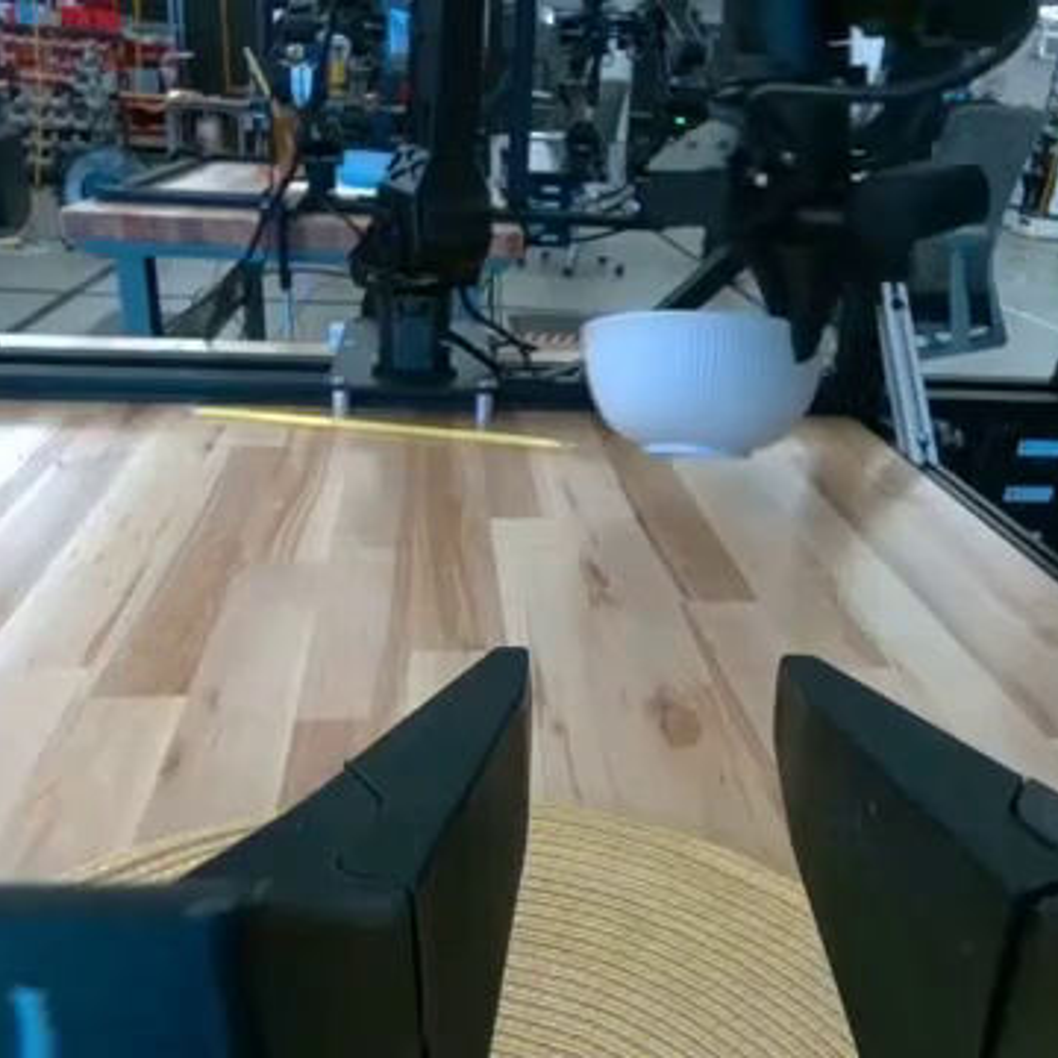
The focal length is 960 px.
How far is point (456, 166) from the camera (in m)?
0.659
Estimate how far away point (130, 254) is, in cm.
140.4
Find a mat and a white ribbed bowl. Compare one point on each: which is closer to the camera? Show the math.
Mat: pixel (639, 927), depth ≈ 30.3 cm
White ribbed bowl: pixel (700, 383), depth ≈ 51.6 cm
Compare the depths: 30.3 < 51.6
Closer: mat
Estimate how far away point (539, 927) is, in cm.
30.1
